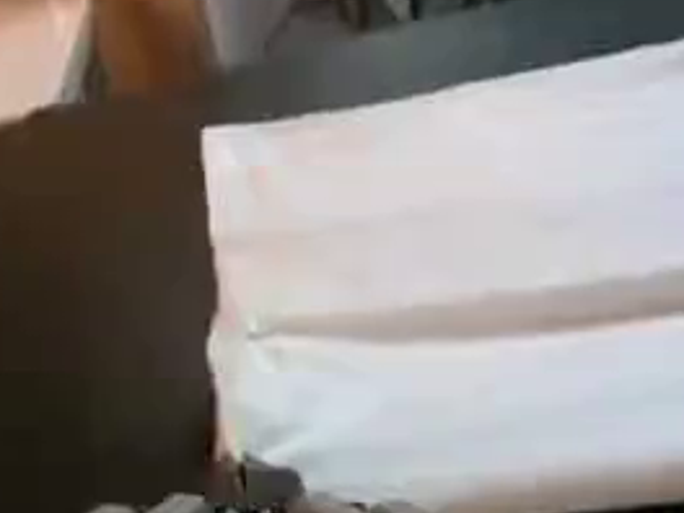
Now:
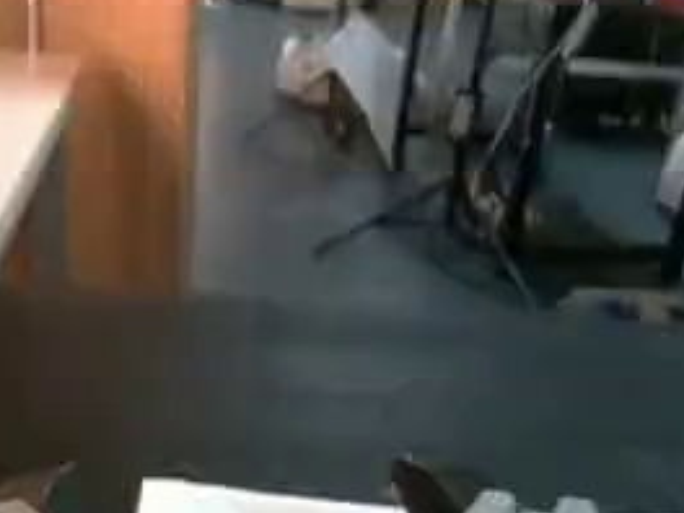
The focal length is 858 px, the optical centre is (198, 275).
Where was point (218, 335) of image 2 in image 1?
[232, 84]
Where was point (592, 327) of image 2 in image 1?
[507, 5]
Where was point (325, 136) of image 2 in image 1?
[341, 21]
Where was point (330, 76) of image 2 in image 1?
out of view
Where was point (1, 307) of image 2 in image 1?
[77, 114]
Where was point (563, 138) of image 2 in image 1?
out of view
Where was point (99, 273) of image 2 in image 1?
hidden
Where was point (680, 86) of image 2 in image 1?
out of view
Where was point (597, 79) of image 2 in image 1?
out of view
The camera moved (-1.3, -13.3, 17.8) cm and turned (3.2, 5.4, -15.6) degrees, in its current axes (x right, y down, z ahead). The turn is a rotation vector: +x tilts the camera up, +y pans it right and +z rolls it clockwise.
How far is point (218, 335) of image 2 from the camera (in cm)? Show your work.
In image 1: (232, 84)
Lens distortion: small
With the camera's turn undone = (232, 84) rotated by (-3.2, -5.4, 15.6) degrees = (195, 139)
Parallax in y = 139 - 335 = -196 px
Pixels from centre = 139 - 275 = -136 px
Depth = (focal length × move down - pixels from centre × move ahead) / parallax = (858 × (-13.3) - (-136) × 17.8) / (-196) = (-11411.4 - (-2420.8)) / (-196) = -8990.6 / (-196) = 45.9 cm
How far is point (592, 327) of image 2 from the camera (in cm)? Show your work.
In image 1: (507, 5)
Lens distortion: small
With the camera's turn undone = (507, 5) rotated by (-3.2, -5.4, 15.6) degrees = (467, 142)
Parallax in y = 142 - 327 = -185 px
Pixels from centre = 142 - 275 = -133 px
Depth = (focal length × move down - pixels from centre × move ahead) / parallax = (858 × (-13.3) - (-133) × 17.8) / (-185) = (-11411.4 - (-2367.4)) / (-185) = -9044 / (-185) = 48.9 cm
